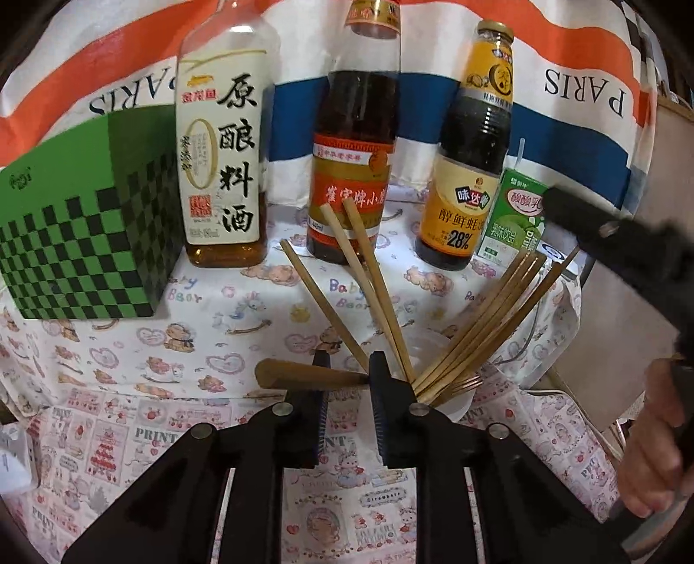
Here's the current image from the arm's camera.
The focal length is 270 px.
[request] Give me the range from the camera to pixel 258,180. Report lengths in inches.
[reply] About 6.4 inches.
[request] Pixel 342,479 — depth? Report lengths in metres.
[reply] About 0.200 metres.
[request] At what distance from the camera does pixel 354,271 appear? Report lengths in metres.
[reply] About 0.198 metres.
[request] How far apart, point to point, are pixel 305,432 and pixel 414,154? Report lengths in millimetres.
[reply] About 221 millimetres.
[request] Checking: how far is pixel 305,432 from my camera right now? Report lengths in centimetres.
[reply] About 7.3 centimetres.
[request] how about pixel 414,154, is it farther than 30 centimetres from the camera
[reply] No.
